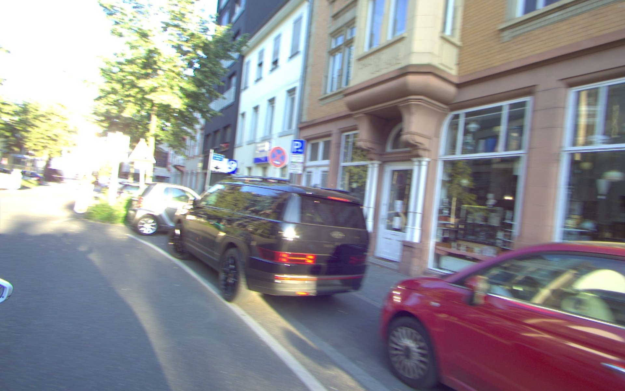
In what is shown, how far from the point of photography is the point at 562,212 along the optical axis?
5662mm

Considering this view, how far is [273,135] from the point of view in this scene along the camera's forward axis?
624 inches

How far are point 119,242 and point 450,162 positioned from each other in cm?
836

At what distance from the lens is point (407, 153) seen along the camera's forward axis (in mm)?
8314

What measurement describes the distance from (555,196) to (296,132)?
960cm

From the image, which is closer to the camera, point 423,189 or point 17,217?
point 423,189

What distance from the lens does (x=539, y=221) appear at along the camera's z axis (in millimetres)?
5797

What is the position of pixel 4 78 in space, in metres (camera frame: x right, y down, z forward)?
(-16.85, -6.59, 17.50)

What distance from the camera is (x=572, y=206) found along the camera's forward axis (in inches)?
259

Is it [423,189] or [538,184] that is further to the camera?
[423,189]

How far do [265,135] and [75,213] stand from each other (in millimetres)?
9113

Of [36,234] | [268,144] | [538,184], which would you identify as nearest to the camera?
[538,184]

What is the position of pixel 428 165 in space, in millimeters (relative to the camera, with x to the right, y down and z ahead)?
(2756, -903, 7697)

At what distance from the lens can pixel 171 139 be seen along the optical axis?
1386cm

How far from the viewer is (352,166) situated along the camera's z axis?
35.1 feet

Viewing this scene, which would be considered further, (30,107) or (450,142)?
(30,107)

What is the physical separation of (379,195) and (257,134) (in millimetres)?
10464

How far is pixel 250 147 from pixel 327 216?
548 inches

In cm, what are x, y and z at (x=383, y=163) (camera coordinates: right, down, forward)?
(196, -112, 908)

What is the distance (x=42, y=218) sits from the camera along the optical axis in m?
10.6

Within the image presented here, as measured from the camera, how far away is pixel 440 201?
797 centimetres

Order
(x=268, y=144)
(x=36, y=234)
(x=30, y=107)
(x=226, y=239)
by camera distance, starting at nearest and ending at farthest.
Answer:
1. (x=226, y=239)
2. (x=36, y=234)
3. (x=268, y=144)
4. (x=30, y=107)

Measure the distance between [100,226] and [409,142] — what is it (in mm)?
9660
